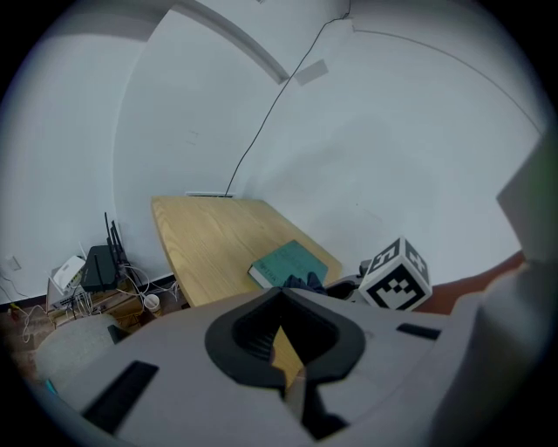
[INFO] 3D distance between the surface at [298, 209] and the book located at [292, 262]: 41.2cm
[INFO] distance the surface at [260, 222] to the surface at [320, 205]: 32.1cm
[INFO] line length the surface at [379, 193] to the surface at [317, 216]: 31.9cm
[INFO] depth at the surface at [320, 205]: 66.1cm
